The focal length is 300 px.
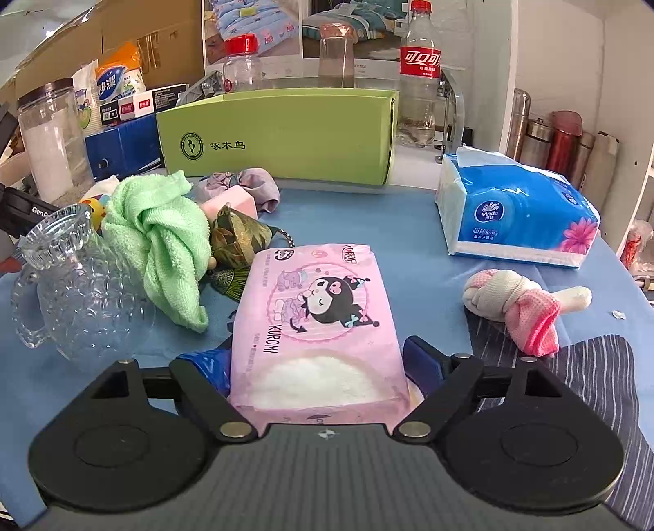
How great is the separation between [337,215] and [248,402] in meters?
0.204

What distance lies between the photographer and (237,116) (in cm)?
27.9

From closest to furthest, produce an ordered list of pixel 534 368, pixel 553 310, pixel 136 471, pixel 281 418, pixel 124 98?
pixel 136 471
pixel 534 368
pixel 281 418
pixel 553 310
pixel 124 98

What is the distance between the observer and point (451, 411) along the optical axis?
0.061 meters

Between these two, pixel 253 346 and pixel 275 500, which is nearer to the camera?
pixel 275 500

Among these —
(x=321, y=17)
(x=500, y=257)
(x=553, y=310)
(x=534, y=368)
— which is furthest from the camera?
(x=321, y=17)

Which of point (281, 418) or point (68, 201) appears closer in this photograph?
point (281, 418)

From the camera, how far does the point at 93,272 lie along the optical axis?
0.427ft

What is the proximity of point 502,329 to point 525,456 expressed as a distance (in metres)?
0.142

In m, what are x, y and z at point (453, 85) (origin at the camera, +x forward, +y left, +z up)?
(0.338, -0.172, 0.247)

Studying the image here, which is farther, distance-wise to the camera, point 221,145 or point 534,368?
point 221,145

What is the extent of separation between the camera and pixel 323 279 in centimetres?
13.7

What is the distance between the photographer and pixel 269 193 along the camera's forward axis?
0.265m

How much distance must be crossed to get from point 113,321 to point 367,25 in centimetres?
58.1

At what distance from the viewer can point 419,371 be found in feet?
0.331

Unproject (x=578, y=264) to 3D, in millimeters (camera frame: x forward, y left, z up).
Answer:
(199, -218, 2)

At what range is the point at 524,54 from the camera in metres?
0.391

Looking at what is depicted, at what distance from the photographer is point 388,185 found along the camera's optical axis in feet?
0.998

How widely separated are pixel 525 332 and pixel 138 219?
9.28 inches

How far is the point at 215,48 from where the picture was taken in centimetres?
46.0

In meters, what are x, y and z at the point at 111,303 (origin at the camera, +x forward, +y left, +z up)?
(0.137, 0.120, -0.021)

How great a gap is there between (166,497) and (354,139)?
0.286 m

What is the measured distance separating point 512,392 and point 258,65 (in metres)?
0.525
